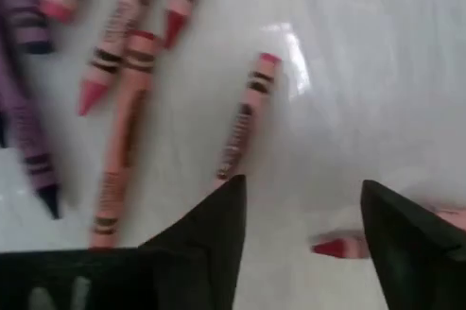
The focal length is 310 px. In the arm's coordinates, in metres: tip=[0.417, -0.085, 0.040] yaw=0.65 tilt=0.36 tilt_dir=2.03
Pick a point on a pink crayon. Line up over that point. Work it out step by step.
Pink crayon: pixel (244, 119)
Spot straight below the gripper: (301, 186)
Gap right in the image ≈ -0.022 m
Gap up in the image ≈ 0.027 m
Image right, in the arm's axes = (cos(yaw), sin(yaw)) = (cos(0.65), sin(0.65)) = (0.796, 0.605)
Image up, in the arm's axes = (-sin(yaw), cos(yaw)) = (-0.605, 0.796)
Move = gap right × image right + gap up × image up = -0.022 × (0.796, 0.605) + 0.027 × (-0.605, 0.796) = (-0.034, 0.008) m
Goal = tip + move = (0.417, -0.085) + (-0.034, 0.008) = (0.383, -0.077) m
Length of the move = √((-0.034)² + 0.008²) = 0.035 m
Lined up already (within 0.02 m)? 0.035 ≥ 0.02, so no
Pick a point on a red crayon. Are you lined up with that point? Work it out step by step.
Red crayon: pixel (339, 247)
Spot straight below the gripper: (301, 186)
Gap right in the image ≈ 0.015 m
Gap up in the image ≈ -0.023 m
Image right, in the arm's axes = (cos(yaw), sin(yaw)) = (cos(0.65), sin(0.65)) = (0.796, 0.605)
Image up, in the arm's axes = (-sin(yaw), cos(yaw)) = (-0.605, 0.796)
Move = gap right × image right + gap up × image up = 0.015 × (0.796, 0.605) + (-0.023) × (-0.605, 0.796) = (0.026, -0.009) m
Goal = tip + move = (0.417, -0.085) + (0.026, -0.009) = (0.443, -0.094) m
Length of the move = √(0.026² + (-0.009)²) = 0.028 m
Lined up (within 0.02 m)? 0.028 ≥ 0.02, so no
